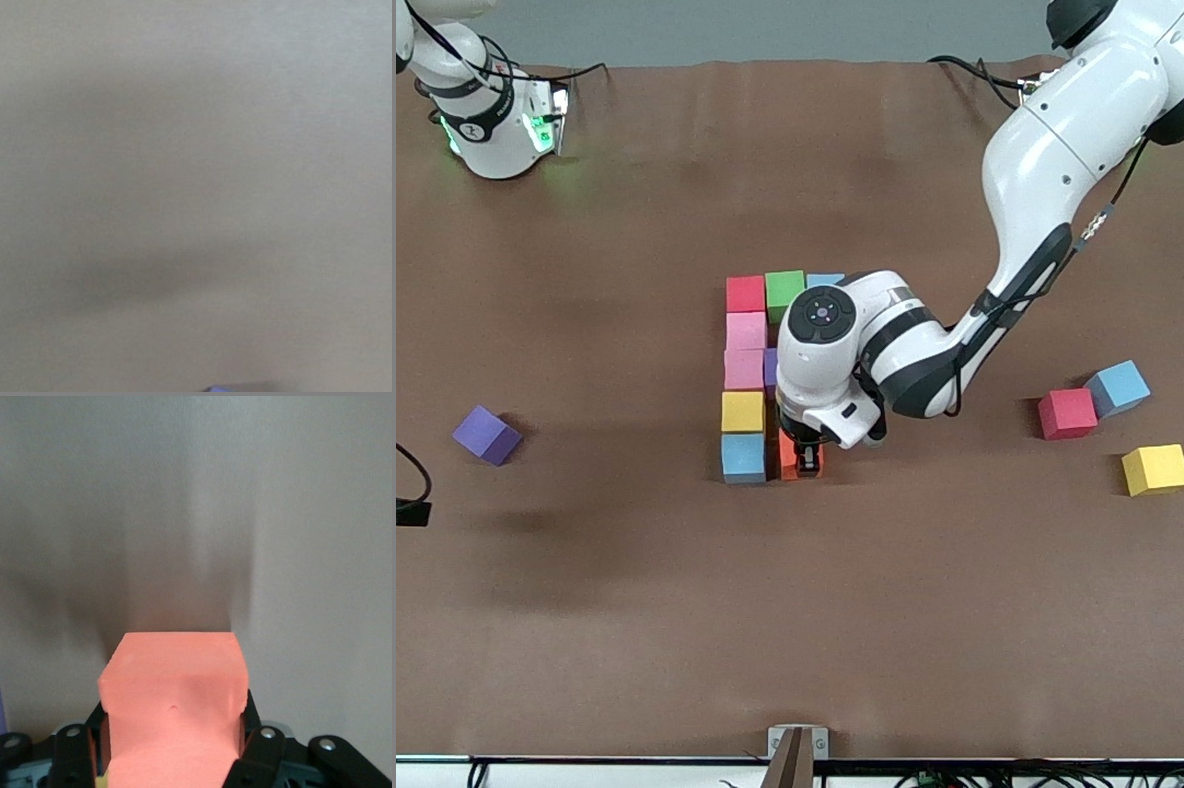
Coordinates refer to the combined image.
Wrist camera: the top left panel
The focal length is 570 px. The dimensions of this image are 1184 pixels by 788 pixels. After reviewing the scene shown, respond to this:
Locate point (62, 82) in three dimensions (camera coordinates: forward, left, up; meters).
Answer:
(0.352, 0.078, 0.066)

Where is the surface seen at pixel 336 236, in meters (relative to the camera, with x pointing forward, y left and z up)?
(0.364, -0.092, -0.026)

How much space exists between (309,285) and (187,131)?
127 mm

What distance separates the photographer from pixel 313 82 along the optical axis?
345mm

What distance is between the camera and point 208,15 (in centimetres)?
34.0

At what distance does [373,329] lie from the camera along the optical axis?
37.6 cm

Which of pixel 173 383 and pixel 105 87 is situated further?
pixel 173 383

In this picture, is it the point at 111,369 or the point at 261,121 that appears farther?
the point at 111,369

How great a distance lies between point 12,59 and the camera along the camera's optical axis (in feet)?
1.150

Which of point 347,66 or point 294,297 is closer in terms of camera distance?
point 347,66

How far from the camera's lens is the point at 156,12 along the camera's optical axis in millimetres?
341

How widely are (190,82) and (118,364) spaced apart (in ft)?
0.633

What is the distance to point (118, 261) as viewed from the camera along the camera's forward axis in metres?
0.373

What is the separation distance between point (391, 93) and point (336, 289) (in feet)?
0.428

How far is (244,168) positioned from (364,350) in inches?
5.98

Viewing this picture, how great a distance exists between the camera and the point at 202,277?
37.3 cm

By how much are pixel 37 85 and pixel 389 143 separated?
216mm

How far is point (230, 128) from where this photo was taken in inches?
13.89

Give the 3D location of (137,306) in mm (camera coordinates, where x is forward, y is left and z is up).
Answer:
(379, 38, -73)

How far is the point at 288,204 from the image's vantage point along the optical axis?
0.360 m

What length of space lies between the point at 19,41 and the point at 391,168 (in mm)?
236
